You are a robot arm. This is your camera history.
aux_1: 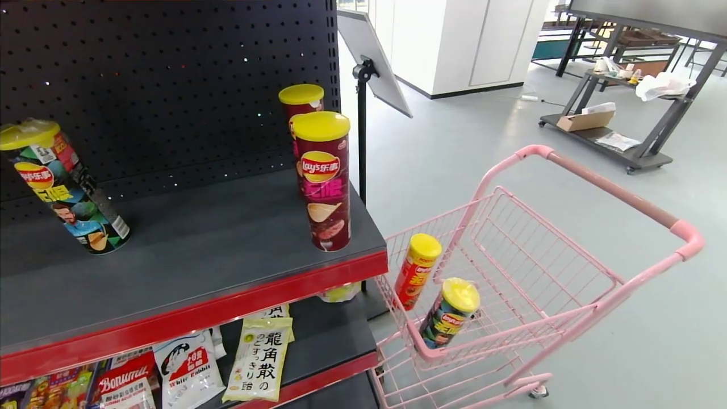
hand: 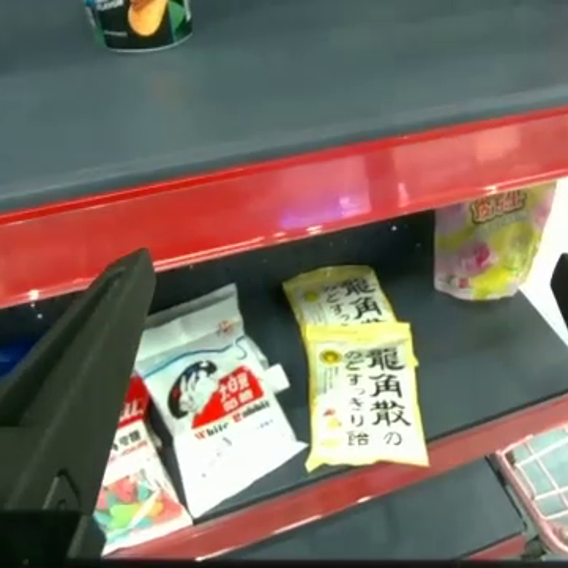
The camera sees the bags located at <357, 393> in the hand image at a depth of 60.5 cm.
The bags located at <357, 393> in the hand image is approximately 12.5 cm in width.
